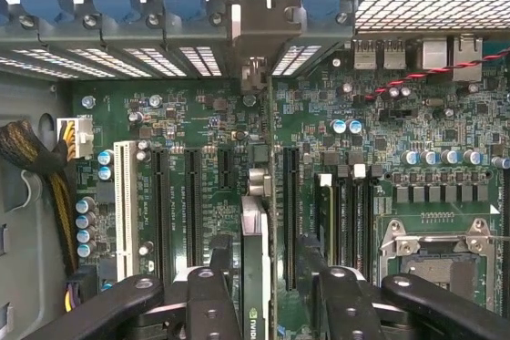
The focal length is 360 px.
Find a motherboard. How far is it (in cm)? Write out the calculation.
Position in the image: (392, 178)
Endpoints: (77, 204), (504, 189)
Span in the image = √((504 - 77)² + (204 - 189)²) = 427 px
Real span ≈ 27.1 cm
Depth = focal length × real span / span in the image = 360 × 27.1 / 427 = 22.8 cm
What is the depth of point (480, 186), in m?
0.222
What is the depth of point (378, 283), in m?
0.228
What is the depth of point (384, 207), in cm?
22.8
